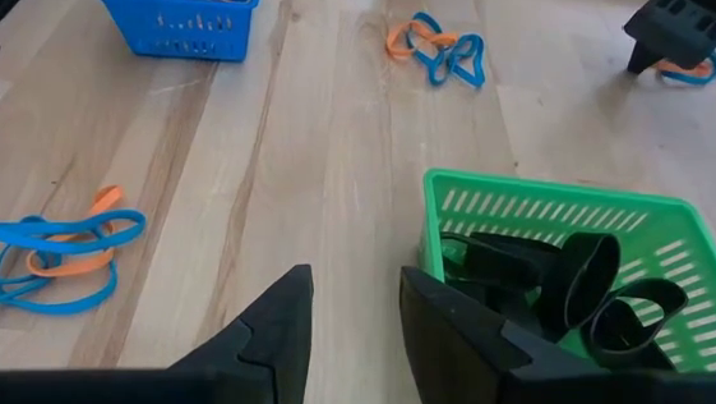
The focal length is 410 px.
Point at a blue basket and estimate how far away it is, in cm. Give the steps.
Location: (176, 26)
Edge pixels: (115, 20), (250, 20)
Span in the image = 250 - 115 = 135 px
True span ≈ 9.7 cm
Distance from the camera = focal length · true span / span in the image = 410 · 9.7 / 135 = 29.5 cm
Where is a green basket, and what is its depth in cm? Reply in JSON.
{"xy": [476, 202], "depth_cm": 23.0}
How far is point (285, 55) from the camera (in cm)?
34.8
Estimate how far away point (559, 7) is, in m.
0.446
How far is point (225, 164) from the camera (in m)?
0.277
